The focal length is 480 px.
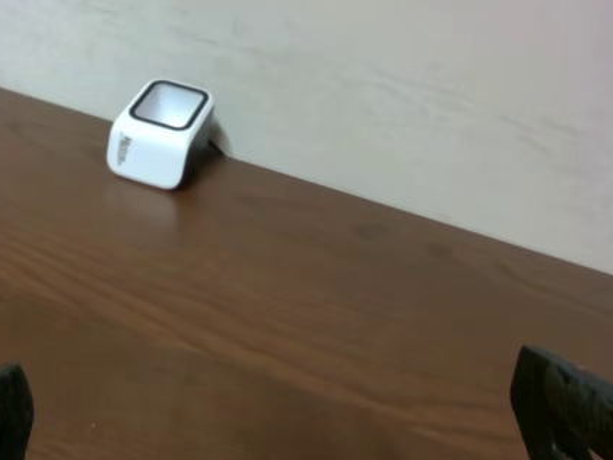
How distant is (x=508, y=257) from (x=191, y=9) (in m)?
0.47

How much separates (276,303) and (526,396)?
302 millimetres

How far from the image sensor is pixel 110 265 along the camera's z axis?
371 millimetres

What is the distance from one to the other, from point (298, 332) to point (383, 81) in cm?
32.1

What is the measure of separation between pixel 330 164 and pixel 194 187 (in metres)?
0.18

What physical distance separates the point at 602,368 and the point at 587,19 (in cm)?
33.4

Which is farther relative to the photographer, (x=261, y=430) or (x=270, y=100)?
(x=270, y=100)

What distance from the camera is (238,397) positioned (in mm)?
299

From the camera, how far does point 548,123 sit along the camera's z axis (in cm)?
53.9

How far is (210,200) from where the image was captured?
504 mm

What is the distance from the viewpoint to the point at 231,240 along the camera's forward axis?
0.45 meters

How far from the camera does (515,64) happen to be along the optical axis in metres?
0.52

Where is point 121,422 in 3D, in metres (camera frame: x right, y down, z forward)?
(-0.105, 0.110, 0.261)

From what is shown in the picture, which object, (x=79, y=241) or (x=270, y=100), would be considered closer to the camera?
(x=79, y=241)

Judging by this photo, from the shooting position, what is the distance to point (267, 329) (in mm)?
360

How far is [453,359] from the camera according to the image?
0.39 metres

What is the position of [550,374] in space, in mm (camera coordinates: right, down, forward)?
(43, 26, 89)

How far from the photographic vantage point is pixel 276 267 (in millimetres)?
432

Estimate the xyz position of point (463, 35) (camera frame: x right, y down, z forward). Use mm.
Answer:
(164, -206, 514)

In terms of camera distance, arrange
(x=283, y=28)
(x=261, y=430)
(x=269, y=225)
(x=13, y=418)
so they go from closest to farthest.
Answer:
(x=13, y=418) < (x=261, y=430) < (x=269, y=225) < (x=283, y=28)

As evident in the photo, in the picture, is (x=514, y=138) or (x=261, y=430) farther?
(x=514, y=138)

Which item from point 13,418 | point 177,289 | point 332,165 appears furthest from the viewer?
point 332,165

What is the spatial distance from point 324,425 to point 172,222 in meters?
0.24
